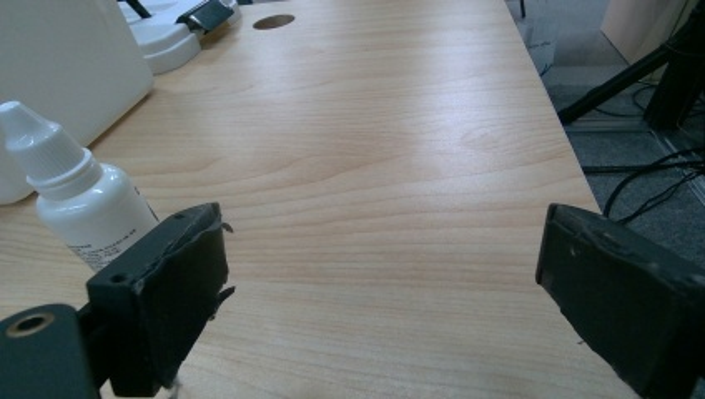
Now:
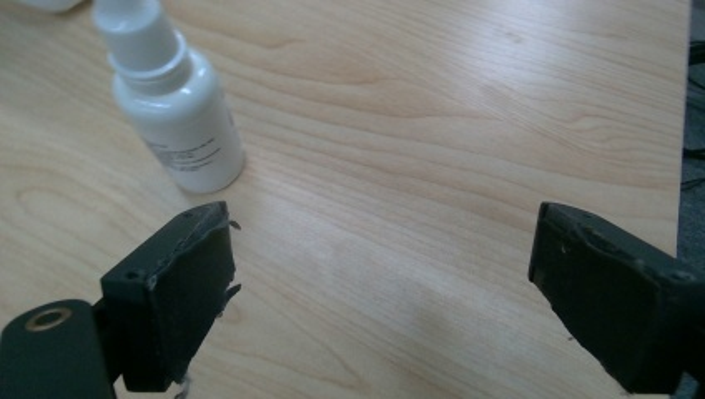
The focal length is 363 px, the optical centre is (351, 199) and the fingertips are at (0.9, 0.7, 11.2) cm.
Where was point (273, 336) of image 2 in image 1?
out of view
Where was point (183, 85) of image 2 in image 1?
[93, 185]
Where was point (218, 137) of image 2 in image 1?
[139, 227]
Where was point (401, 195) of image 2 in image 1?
[331, 237]
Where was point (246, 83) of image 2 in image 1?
[180, 200]
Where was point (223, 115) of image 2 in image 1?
[141, 209]
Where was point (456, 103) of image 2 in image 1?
[361, 157]
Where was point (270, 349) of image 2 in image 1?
out of view
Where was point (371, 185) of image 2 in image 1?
[301, 239]
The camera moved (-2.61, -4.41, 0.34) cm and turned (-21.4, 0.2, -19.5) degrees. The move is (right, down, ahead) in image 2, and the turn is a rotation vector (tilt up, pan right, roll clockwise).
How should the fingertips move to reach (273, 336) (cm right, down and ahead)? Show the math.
Same point in image 1: out of view, so can't triangulate
Estimated depth ≈ 12.4 cm
Right of the camera = (x - centre x) · depth / focal length = (273 - 351) · 12.4 / 363 = -2.7 cm
Down from the camera = (y - centre y) · depth / focal length = (336 - 199) · 12.4 / 363 = 4.7 cm
From the fingertips = (right, down, depth) - fingertips = (-2.7, 4.7, 12.4) - (0.9, 0.7, 11.2) = (-3.6, 4.0, 1.2) cm
Is that point where the fingertips would close? no
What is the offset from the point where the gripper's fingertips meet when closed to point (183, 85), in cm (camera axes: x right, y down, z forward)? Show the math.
Same point in image 1: (93, 185)
Lens distortion: small
Corrected for the turn = (93, 185) rotated by (21.4, -0.2, 19.5) degrees = (101, -61)
Parallax in y = -61 - 85 = -146 px
Pixels from centre = -61 - 199 = -260 px
Depth = (focal length · move down - pixels from centre · move ahead) / parallax = (363 · (-4.41) - (-260) · 0.34) / (-146) = (-1600.83 - (-88.4)) / (-146) = -1512.43 / (-146) = 10.4 cm
Right of the camera = (x - centre x) · depth / focal length = (183 - 351) · 10.4 / 363 = -4.8 cm
Down from the camera = (y - centre y) · depth / focal length = (85 - 199) · 10.4 / 363 = -3.3 cm
From the fingertips = (right, down, depth) - fingertips = (-4.8, -3.3, 10.4) - (0.9, 0.7, 11.2) = (-5.7, -4.0, -0.8) cm
Is that point where the fingertips would close? no
